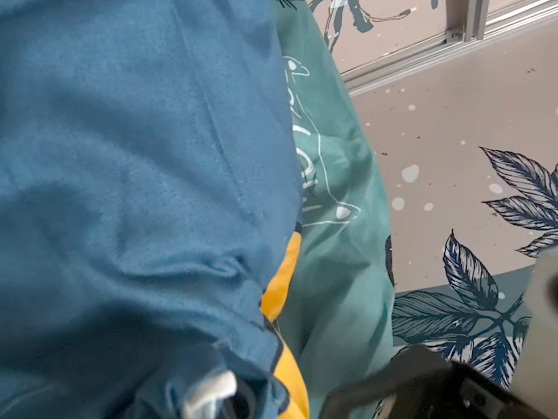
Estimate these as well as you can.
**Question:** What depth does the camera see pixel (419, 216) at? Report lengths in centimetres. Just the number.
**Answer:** 83.7

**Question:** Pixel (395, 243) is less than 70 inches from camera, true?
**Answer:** Yes

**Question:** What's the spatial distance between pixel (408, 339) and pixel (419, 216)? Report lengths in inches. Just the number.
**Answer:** 8.2

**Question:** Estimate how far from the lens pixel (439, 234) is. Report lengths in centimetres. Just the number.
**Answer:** 82.1

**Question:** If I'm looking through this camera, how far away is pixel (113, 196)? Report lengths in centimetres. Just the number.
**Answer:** 9.4

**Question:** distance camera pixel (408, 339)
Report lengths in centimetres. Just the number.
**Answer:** 79.9

